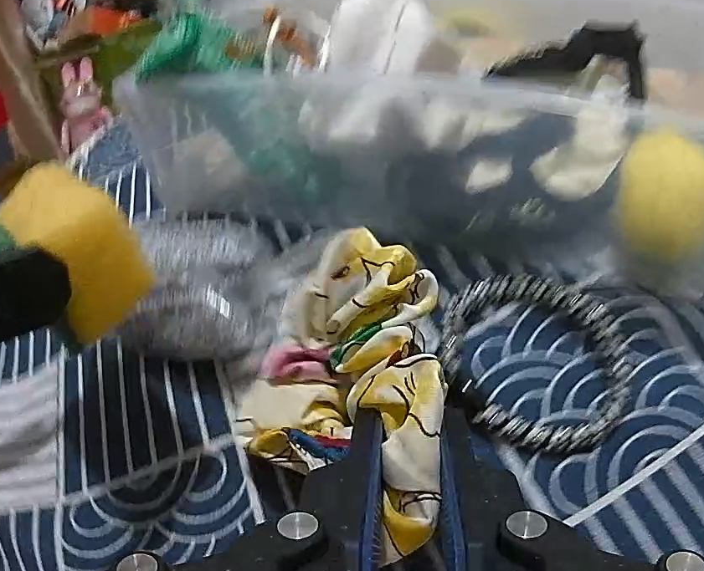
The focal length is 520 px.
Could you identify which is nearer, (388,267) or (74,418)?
(388,267)

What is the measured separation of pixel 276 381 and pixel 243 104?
10.8 cm

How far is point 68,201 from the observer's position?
0.114 meters

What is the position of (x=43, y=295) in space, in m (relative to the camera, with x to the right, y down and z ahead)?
(-0.068, 0.002, 0.100)

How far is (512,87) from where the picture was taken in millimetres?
137

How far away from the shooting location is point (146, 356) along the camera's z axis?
0.629 ft

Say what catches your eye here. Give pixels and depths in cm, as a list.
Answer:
- sponge (81,247): 10.6 cm
- yellow patterned scrunchie (367,323): 12.6 cm

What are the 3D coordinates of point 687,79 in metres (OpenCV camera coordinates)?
(0.180, -0.115, 0.223)

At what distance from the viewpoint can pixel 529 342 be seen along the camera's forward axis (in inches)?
6.38

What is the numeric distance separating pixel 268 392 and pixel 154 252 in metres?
0.069

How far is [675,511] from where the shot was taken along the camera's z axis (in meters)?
0.114

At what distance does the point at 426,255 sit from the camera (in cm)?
19.7

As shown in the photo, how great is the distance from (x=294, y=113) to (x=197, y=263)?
0.204 ft

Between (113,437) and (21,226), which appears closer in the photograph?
(21,226)

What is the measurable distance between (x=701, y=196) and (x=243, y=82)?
15.9 centimetres

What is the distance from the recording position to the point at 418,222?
193 mm

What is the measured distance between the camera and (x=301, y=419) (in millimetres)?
118

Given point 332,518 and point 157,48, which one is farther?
point 157,48
